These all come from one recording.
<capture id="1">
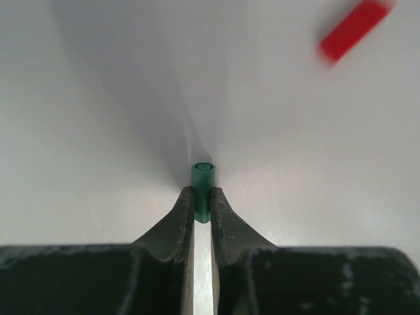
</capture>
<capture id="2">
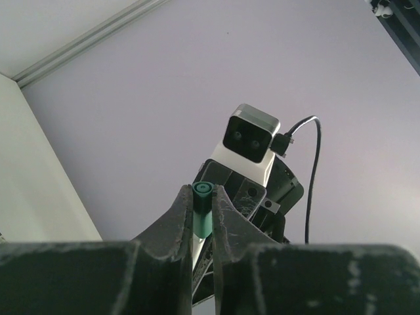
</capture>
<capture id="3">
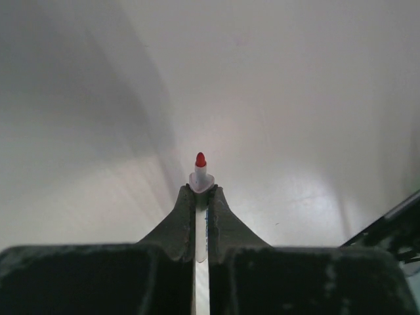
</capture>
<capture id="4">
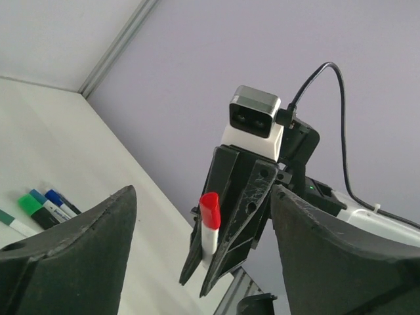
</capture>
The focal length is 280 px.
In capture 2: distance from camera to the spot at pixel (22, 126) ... 63.5 centimeters
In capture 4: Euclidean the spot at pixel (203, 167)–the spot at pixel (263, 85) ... 27.7 centimeters
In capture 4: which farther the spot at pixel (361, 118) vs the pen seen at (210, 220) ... The spot at pixel (361, 118)
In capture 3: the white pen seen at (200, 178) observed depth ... 13.3 centimeters
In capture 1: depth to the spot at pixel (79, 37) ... 11.3 centimeters
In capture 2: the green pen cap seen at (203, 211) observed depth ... 10.7 centimeters
